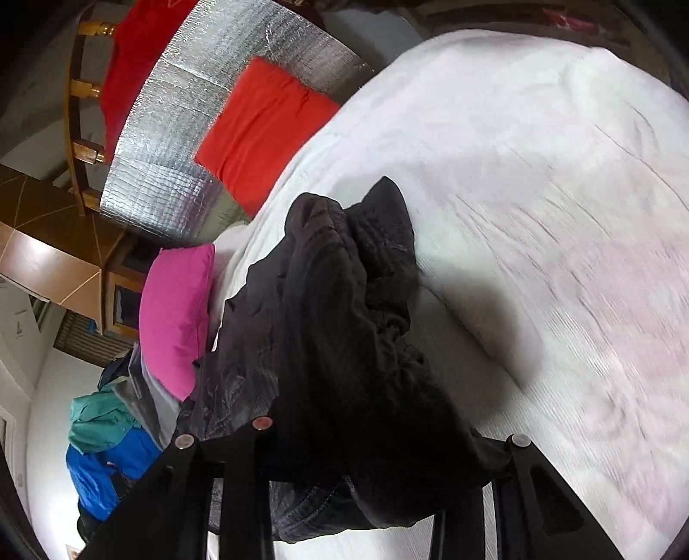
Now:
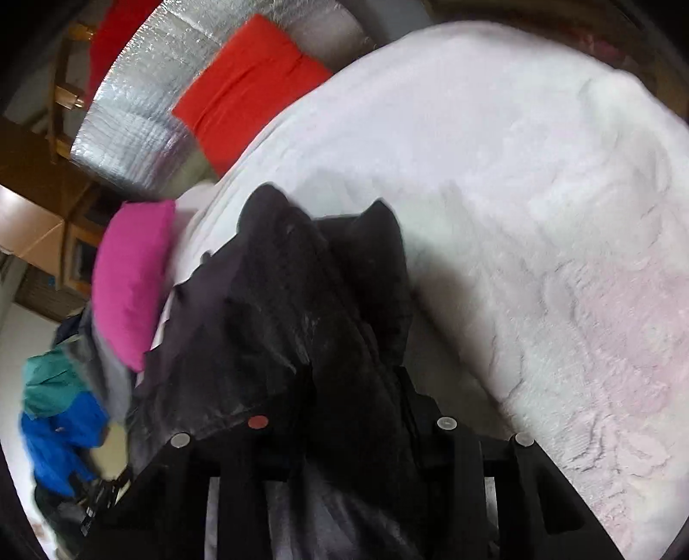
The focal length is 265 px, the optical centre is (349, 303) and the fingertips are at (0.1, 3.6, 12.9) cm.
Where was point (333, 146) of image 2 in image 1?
[354, 174]
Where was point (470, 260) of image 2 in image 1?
[485, 262]
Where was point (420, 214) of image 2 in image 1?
[436, 229]
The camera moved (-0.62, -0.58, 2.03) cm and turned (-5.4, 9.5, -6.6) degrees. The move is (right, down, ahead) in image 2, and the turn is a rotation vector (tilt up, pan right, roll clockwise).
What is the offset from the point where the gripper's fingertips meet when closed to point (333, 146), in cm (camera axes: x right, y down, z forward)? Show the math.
In image 1: (354, 174)
Lens distortion: too large to triangulate
Depth by eye ≈ 25.5 cm
Right of the camera ≈ -1.7 cm
Down from the camera ≈ -17.3 cm
Offset = (right, down, depth) − fingertips = (-1.7, -17.3, 25.5) − (0.1, 3.6, 12.9) = (-1.8, -20.9, 12.6) cm
Is that point where the fingertips would close? no
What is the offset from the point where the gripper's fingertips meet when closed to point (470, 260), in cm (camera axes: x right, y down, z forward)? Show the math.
In image 1: (485, 262)
Lens distortion: too large to triangulate
Depth by eye ≈ 13.5 cm
Right of the camera ≈ 6.7 cm
Down from the camera ≈ -2.4 cm
Offset = (right, down, depth) − fingertips = (6.7, -2.4, 13.5) − (0.1, 3.6, 12.9) = (6.6, -6.0, 0.6) cm
Is that point where the fingertips would close? no
